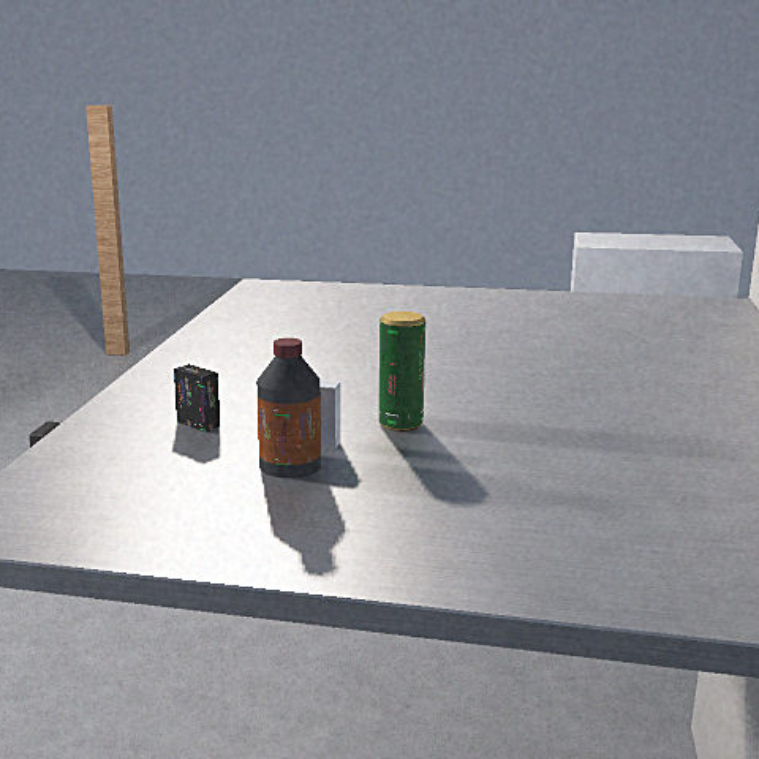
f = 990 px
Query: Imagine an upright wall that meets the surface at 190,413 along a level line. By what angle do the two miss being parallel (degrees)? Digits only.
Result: 0
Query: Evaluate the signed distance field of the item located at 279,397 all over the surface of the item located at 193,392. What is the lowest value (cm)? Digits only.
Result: 10.8
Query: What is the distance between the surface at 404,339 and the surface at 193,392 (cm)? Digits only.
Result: 25.4
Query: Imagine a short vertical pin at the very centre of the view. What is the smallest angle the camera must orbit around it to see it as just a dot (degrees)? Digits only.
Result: 71
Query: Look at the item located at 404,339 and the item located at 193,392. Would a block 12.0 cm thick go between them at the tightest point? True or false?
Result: True.
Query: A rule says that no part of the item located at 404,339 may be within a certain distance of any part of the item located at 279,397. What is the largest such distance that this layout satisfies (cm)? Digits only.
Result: 11.6
